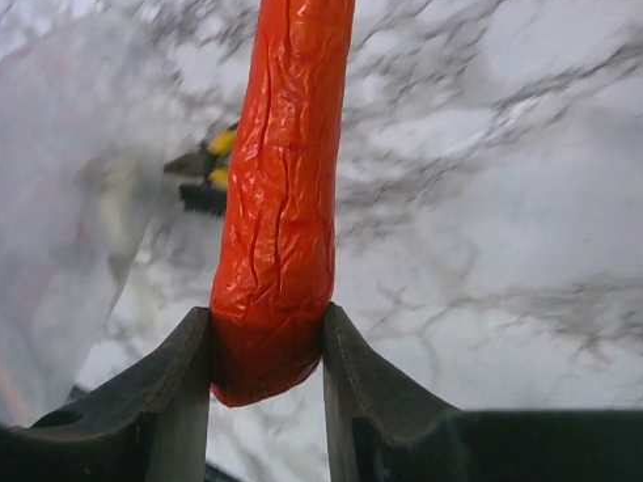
the spot at pixel (3, 439) depth (from camera) ... 0.033 m.
distance from camera to the spot at pixel (201, 345) ... 0.109 m.
camera-to-spot at pixel (541, 394) distance ... 0.271 m.
farther target (the spot at pixel (360, 265), the spot at pixel (22, 30)) ... The spot at pixel (22, 30).
the spot at pixel (360, 265) / the spot at pixel (22, 30) distance ... 0.563 m.
camera depth of the spot at pixel (610, 20) ... 0.229 m.
the spot at pixel (321, 407) range from camera ... 0.075 m.
